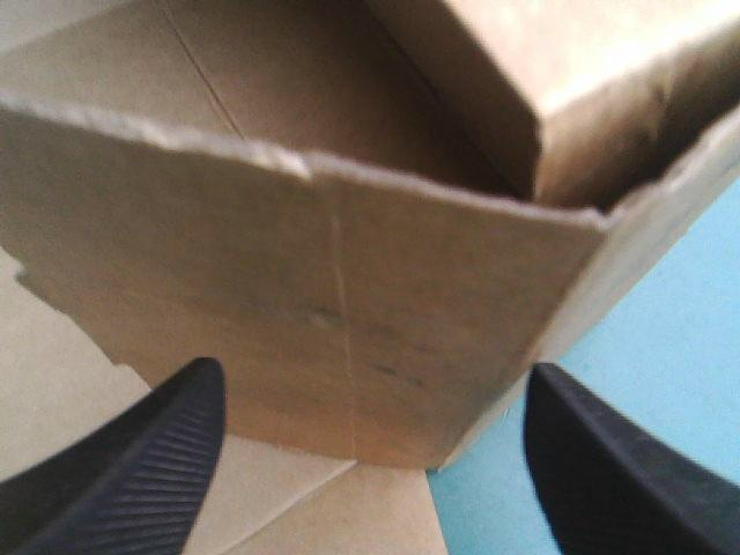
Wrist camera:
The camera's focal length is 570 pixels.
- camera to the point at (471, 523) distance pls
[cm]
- Approximately 21.5 cm
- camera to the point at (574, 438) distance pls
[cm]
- Approximately 9.7 cm
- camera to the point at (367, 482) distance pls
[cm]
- Approximately 22.0 cm
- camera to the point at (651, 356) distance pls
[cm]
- Approximately 24.2 cm
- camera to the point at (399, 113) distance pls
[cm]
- Approximately 29.5 cm
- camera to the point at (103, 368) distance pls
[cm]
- Approximately 24.1 cm
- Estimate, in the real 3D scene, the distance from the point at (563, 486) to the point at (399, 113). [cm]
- Approximately 22.4 cm
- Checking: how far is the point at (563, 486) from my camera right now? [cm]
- Approximately 10.2 cm
